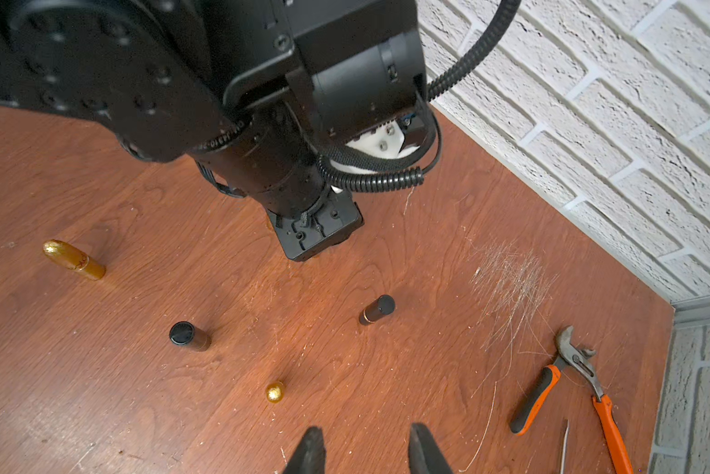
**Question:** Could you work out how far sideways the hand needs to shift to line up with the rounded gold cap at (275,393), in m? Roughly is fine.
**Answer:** Left 0.09 m.

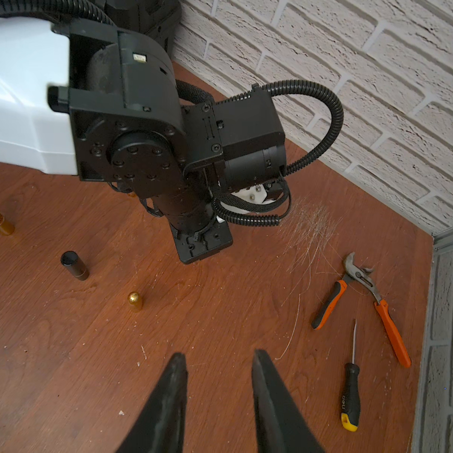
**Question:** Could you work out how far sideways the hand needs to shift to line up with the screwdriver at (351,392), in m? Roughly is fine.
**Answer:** Right 0.20 m.

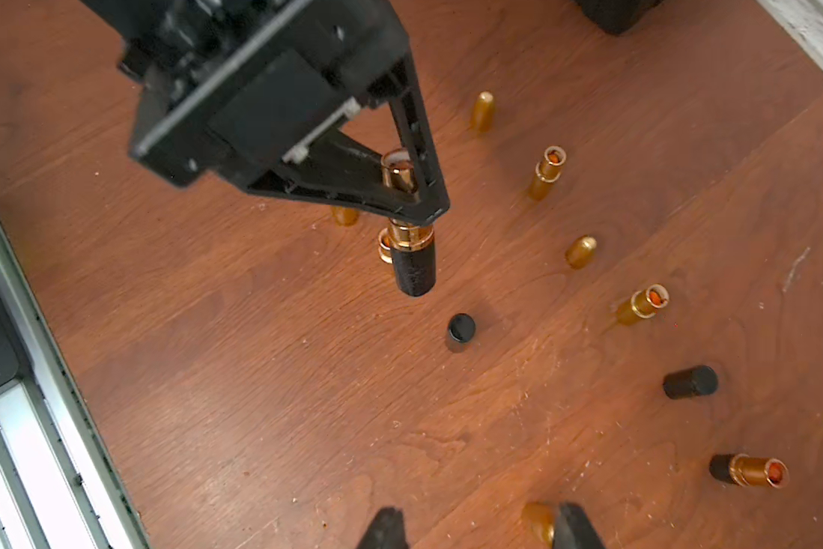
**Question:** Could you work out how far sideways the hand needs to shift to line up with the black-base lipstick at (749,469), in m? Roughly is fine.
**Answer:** Right 0.18 m.

